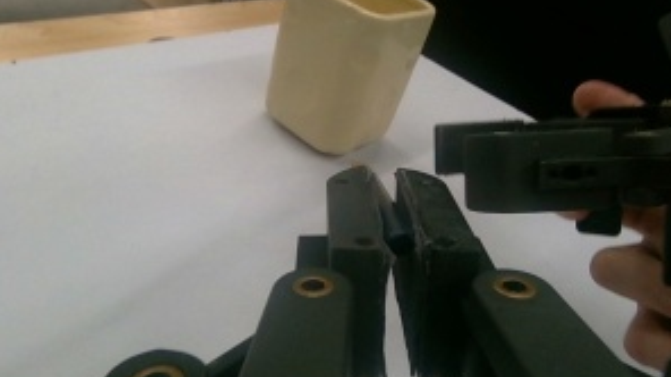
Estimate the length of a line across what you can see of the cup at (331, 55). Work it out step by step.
Real span ~ 9.8 cm
Endpoints: (278, 35), (407, 85)
Span in the image = sqrt((407 - 278)**2 + (85 - 35)**2) = 138 px
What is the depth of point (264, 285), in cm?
26.3
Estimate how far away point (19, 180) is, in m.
0.27
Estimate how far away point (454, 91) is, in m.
0.52
